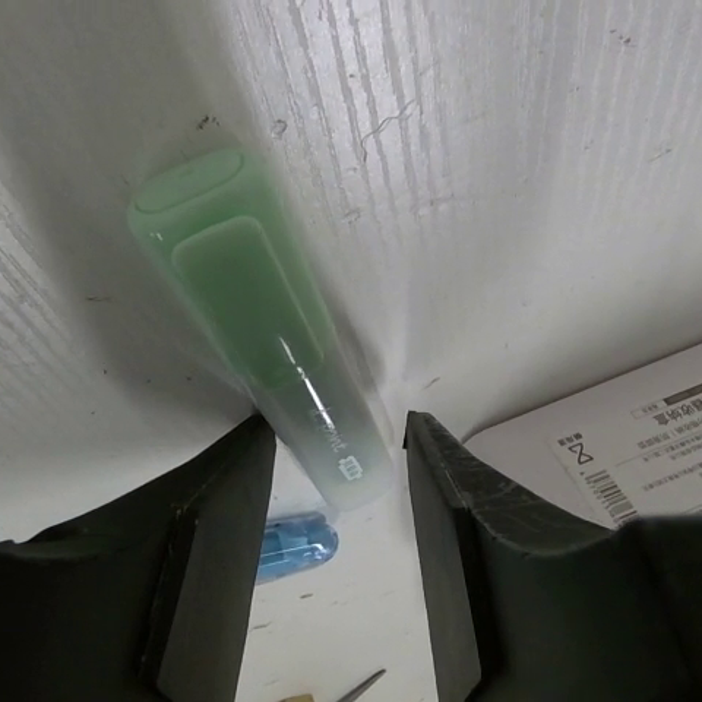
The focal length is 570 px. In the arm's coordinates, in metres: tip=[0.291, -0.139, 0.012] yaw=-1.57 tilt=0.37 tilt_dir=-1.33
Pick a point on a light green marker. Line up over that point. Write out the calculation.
Light green marker: at (212, 225)
Spot straight below the gripper: (333, 417)
Gap right in the picture ≈ -0.020 m
Gap up in the picture ≈ 0.064 m
Picture right, in the arm's axes = (cos(yaw), sin(yaw)) = (cos(-1.57), sin(-1.57)) = (0.001, -1.000)
Picture up, in the arm's axes = (-sin(yaw), cos(yaw)) = (1.000, 0.001)
Move = gap right × picture right + gap up × picture up = -0.020 × (0.001, -1.000) + 0.064 × (1.000, 0.001) = (0.064, 0.020) m
Goal = tip + move = (0.291, -0.139) + (0.064, 0.020) = (0.355, -0.119) m
Distance to move = √(0.064² + 0.020²) = 0.067 m
Lined up already (within 0.02 m)? 0.067 ≥ 0.02, so no
